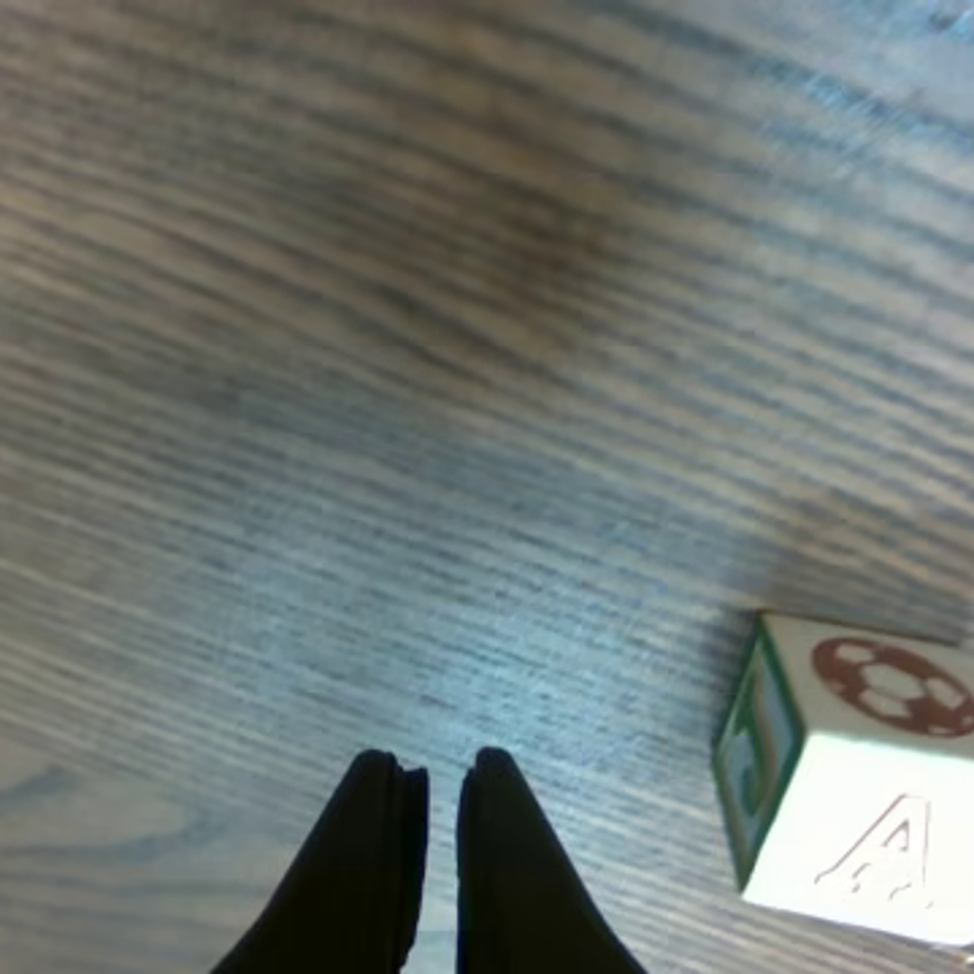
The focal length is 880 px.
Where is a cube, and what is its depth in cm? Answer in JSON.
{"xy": [886, 783], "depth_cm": 10.6}
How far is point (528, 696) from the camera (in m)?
0.14
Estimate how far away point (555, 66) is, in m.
0.11
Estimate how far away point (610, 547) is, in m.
0.13
